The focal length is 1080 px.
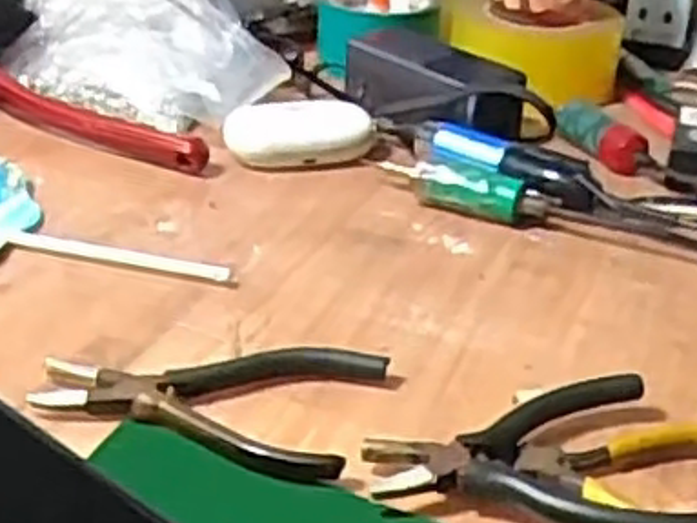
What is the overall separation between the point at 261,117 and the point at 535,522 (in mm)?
351

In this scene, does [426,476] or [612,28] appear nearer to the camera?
[426,476]

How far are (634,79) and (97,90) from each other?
398 mm

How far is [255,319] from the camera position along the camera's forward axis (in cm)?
52.1

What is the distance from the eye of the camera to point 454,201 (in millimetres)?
619

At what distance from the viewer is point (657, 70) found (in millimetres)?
842

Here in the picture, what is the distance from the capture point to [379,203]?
2.123ft

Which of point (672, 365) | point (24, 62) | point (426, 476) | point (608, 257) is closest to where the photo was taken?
point (426, 476)

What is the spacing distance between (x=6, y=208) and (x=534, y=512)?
13.88 inches

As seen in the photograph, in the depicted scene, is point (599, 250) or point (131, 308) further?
point (599, 250)

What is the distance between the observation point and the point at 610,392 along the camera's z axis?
0.459m

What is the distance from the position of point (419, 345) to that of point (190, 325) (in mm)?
110

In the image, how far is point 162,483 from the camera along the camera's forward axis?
1.413 ft

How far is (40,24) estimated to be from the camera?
77.4cm

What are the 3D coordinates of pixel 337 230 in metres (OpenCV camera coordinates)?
(-0.006, -0.017, 0.610)

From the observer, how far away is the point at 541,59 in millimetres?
789

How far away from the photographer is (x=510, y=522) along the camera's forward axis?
40.8 cm

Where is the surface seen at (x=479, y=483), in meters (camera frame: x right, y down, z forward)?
(0.049, 0.083, 0.406)

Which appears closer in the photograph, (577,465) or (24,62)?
(577,465)

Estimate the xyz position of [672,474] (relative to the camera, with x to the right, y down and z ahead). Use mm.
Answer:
(131, 86, 439)

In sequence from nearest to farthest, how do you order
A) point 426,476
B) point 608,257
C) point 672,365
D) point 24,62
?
1. point 426,476
2. point 672,365
3. point 608,257
4. point 24,62

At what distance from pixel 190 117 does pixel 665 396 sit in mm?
348

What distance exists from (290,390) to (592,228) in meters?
0.223
